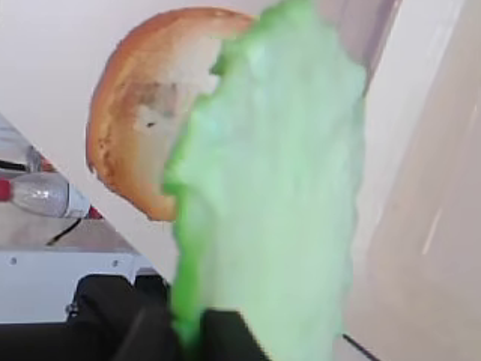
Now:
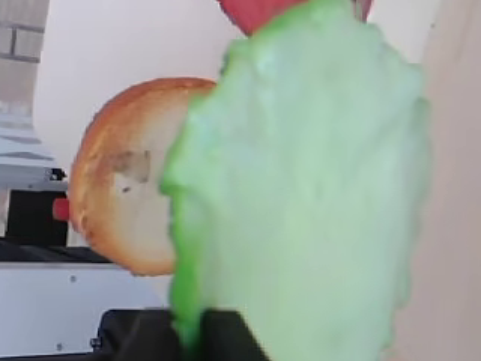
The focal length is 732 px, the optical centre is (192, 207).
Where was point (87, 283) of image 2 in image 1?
[30, 265]
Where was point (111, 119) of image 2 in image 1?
[140, 45]
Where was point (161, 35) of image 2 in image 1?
out of view
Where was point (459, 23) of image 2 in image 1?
out of view
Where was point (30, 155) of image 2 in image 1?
out of view
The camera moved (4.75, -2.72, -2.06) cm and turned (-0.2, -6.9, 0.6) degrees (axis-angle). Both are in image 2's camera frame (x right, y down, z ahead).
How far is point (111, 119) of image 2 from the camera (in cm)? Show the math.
Same point in image 1: (140, 45)
Lens distortion: small
With the camera's turn undone = (140, 45) rotated by (0.2, 6.9, -0.6) degrees = (227, 43)
Parallax in x = 227 - 111 = 116 px
Pixels from centre = 227 - 192 = 35 px
Depth = (focal length * move right - pixels from centre * move ahead) / parallax = (732 * 4.75 - 35 * (-2.06)) / 116 = (3477 - (-72.1)) / 116 = 3549.1 / 116 = 30.6 cm
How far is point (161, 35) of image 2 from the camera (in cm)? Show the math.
Same point in image 1: out of view, so can't triangulate
Depth by eye ~ 47.9 cm
